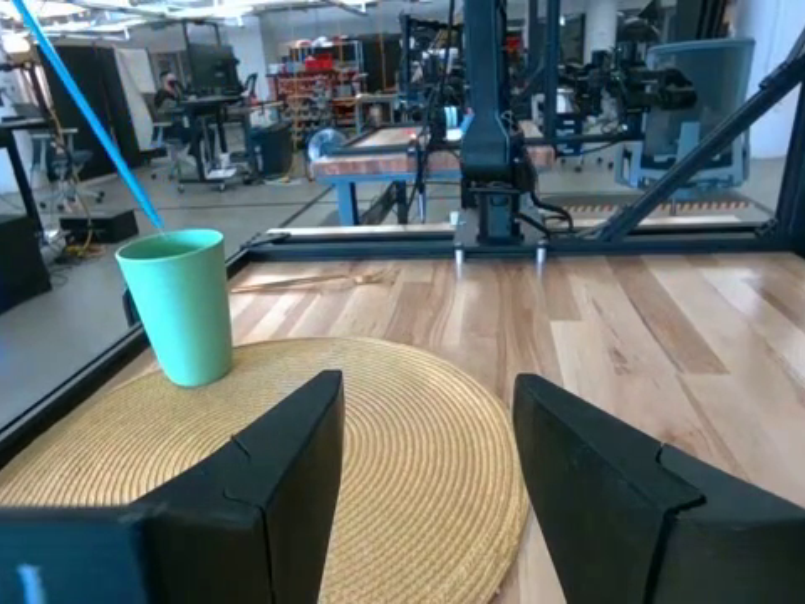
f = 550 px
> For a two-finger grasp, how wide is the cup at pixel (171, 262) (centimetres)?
6.8 cm
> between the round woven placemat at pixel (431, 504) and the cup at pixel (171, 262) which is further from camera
the cup
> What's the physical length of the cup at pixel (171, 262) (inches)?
5.4 in
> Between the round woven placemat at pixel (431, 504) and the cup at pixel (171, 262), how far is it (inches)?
10.3 in
